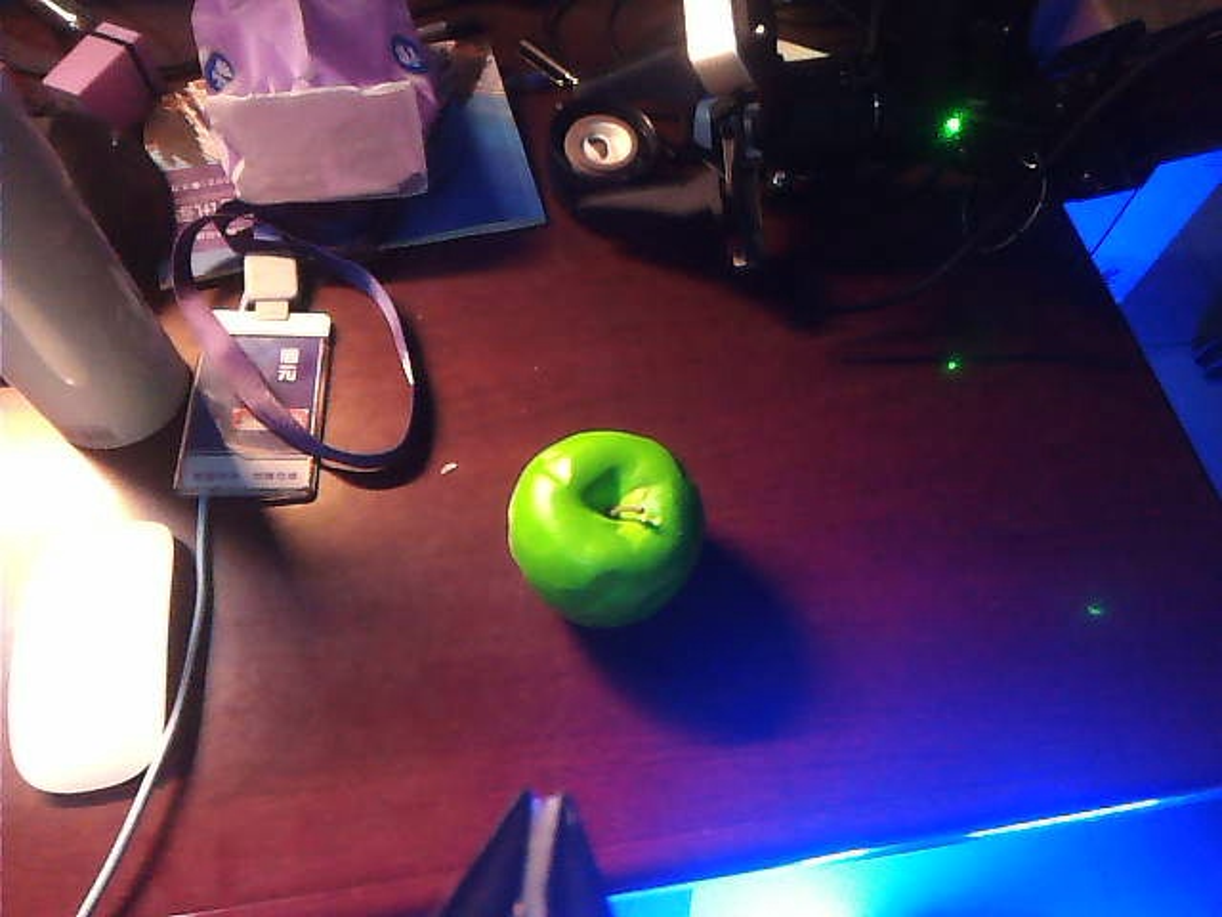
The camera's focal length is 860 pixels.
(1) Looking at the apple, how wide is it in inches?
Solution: It measures about 3.1 in.
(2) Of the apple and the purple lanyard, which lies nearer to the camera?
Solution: The apple.
